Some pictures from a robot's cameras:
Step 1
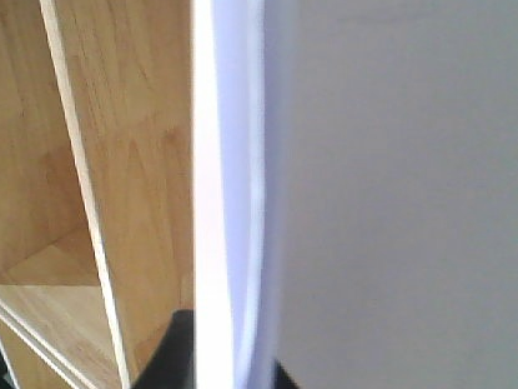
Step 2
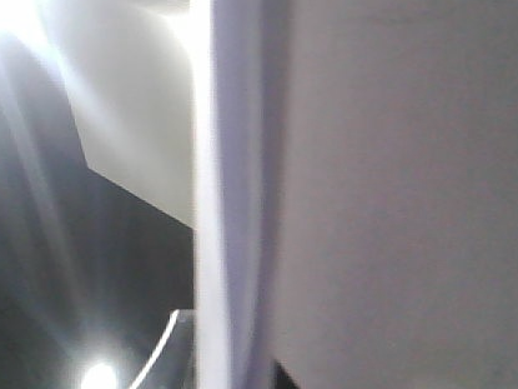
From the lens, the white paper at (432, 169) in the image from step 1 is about 0.308 metres away.
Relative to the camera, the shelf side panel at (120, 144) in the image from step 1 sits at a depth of 0.429 metres.
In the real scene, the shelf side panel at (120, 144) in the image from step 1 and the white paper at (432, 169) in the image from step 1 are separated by 0.218 metres, point to point.
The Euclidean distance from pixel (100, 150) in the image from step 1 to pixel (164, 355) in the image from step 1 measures 0.340 metres.
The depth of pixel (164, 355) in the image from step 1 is 0.095 metres.
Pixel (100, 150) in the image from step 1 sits 0.418 metres from the camera.
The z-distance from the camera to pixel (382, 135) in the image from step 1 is 0.304 metres.
